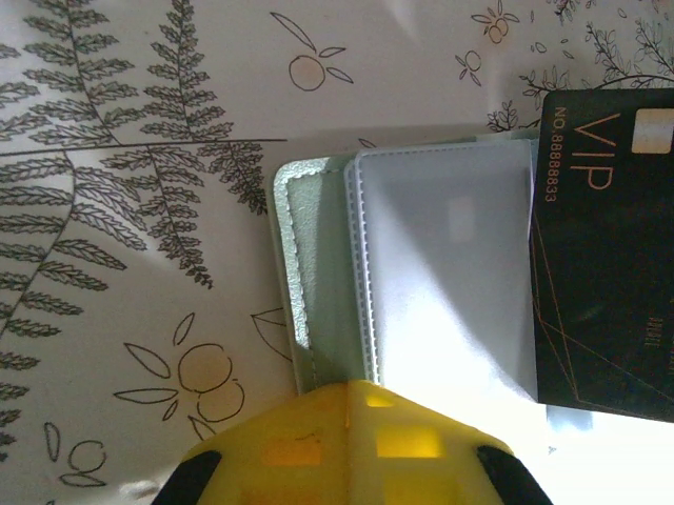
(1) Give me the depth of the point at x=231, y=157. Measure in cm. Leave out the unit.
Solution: 8.4
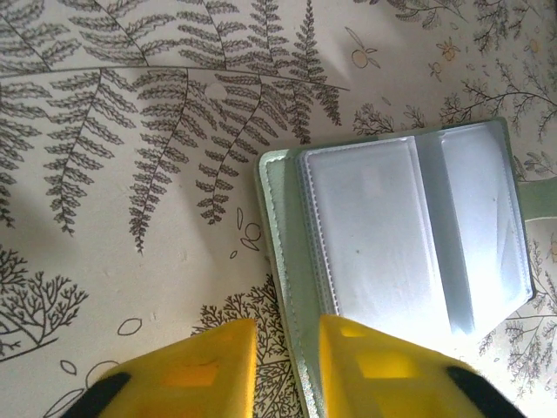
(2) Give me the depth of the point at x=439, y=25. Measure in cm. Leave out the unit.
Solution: 17.1
